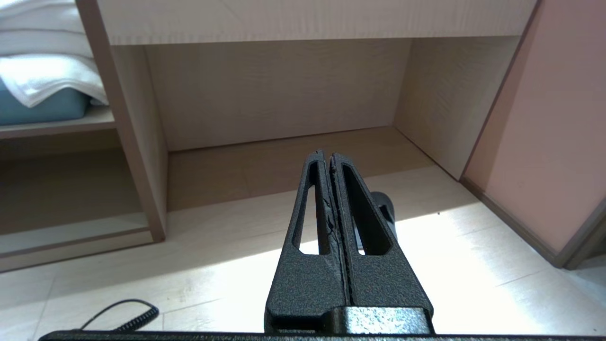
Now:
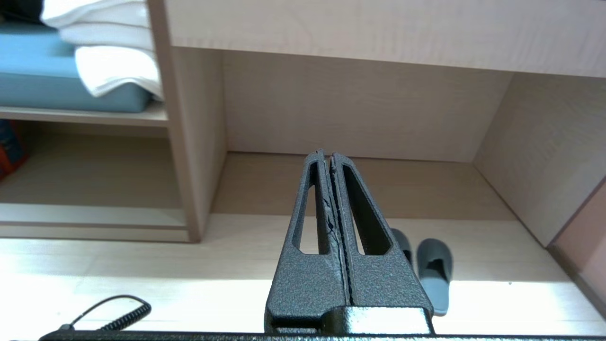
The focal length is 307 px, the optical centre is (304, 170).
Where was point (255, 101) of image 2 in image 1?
[188, 97]
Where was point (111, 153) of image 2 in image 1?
[41, 174]
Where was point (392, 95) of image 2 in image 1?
[316, 75]
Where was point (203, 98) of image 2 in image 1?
[141, 98]
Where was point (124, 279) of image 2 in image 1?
[94, 291]
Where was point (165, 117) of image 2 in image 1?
[112, 118]
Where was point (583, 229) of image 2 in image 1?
[481, 158]
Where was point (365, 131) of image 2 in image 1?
[298, 111]
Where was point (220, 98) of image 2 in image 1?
[153, 98]
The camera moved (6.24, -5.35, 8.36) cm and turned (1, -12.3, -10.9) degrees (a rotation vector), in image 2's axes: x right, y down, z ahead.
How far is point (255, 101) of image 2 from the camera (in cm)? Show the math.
Match in image 1: (188, 97)
Lens distortion: small
Without the rotation = (188, 97) rotated by (-1, 12.3, 10.9) degrees = (273, 93)
Disparity in x = 273 - 255 = 18 px
Pixels from centre = 273 - 304 = -31 px
Depth = (focal length * move right - pixels from centre * move ahead) / disparity = (307 * 6.24 - (-31) * 8.36) / 18 = (1915.68 - (-259.16)) / 18 = 2174.84 / 18 = 120.8 cm
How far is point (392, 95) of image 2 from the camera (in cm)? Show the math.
Match in image 1: (316, 75)
Lens distortion: small
Without the rotation = (316, 75) rotated by (-1, 12.3, 10.9) degrees = (401, 88)
Disparity in x = 401 - 392 = 9 px, too small to triangulate
Depth: about 124.6 cm
